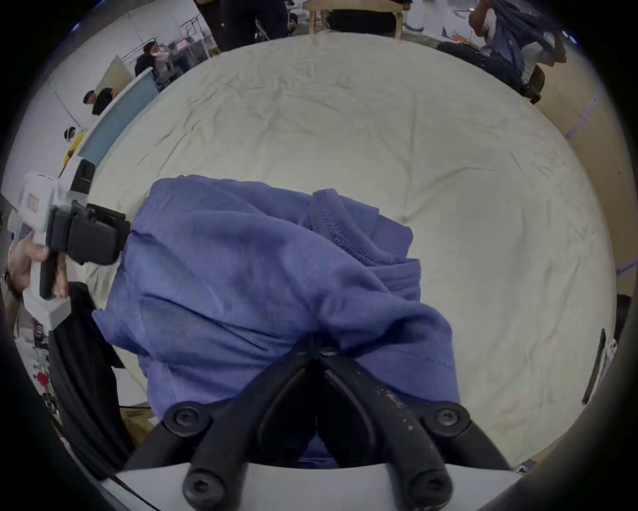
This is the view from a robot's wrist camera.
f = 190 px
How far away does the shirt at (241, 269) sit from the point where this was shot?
That's 10.6 cm.

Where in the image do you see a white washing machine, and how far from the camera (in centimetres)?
I can't spot any white washing machine.

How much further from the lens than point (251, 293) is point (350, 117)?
Point (350, 117) is 6.2 cm farther back.

